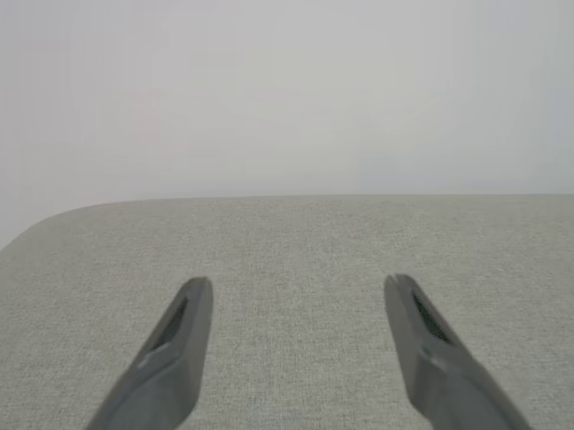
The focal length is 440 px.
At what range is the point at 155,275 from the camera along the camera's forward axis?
13.26 inches

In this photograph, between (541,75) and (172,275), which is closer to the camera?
(172,275)

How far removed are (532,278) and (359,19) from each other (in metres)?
0.35

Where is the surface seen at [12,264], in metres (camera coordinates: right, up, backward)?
(-0.232, -0.042, -0.367)

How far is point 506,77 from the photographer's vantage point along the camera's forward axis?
547mm

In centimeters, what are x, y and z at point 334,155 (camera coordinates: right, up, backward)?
(6.1, 7.9, -57.5)

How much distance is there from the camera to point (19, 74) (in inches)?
19.65

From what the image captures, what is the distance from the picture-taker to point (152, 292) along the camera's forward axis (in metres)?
0.32

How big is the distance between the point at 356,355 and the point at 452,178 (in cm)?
42.5

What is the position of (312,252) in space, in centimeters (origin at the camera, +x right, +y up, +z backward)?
(1.9, -3.0, -35.0)

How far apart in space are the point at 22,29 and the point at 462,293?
1.703ft

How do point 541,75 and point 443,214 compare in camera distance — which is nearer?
point 443,214

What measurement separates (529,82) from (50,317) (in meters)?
0.59

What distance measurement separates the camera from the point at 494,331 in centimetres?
26.3

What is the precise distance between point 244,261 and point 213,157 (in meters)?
0.25

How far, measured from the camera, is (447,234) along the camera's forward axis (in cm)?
36.0

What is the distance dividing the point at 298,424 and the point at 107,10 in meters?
0.47

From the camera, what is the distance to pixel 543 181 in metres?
0.62

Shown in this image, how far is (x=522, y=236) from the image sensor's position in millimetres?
350

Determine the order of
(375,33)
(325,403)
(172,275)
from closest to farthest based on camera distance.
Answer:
(325,403) → (172,275) → (375,33)

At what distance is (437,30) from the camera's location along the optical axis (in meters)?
0.52

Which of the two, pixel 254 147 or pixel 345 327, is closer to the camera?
pixel 345 327

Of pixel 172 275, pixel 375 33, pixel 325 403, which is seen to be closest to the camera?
pixel 325 403
